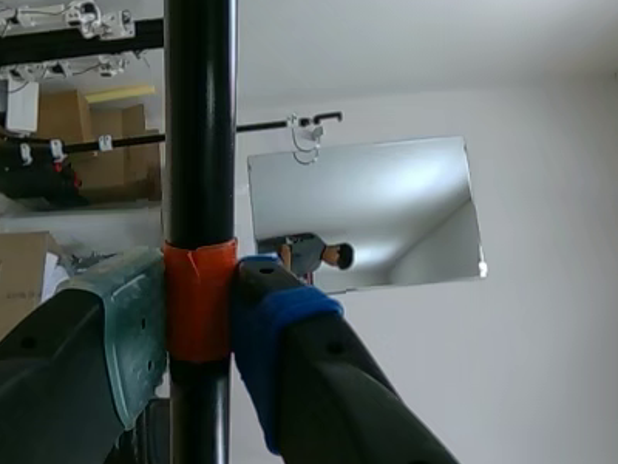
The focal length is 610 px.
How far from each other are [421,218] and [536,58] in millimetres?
759

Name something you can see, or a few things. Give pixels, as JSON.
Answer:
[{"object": "rod", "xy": [198, 76]}]

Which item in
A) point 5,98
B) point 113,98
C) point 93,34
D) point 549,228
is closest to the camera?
point 93,34

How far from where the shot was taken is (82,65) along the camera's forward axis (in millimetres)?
1854

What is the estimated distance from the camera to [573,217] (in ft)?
8.451

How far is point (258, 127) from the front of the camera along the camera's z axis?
170.8 centimetres

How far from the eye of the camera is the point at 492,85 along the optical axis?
8.639 feet

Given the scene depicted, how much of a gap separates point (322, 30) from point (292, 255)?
0.924 m

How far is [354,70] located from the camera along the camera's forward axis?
7.902 feet

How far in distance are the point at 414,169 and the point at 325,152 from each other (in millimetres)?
388

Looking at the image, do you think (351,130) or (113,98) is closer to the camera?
(113,98)

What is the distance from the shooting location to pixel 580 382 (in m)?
2.478

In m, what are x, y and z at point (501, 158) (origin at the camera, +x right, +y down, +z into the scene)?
(0.800, -0.305, 2.616)

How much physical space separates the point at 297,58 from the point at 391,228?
0.818 meters

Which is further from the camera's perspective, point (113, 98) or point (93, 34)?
point (113, 98)

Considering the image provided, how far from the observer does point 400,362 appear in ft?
8.185

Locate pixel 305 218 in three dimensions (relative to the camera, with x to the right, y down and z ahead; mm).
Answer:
(-20, -55, 2610)

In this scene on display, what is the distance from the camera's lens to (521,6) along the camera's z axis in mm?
2078
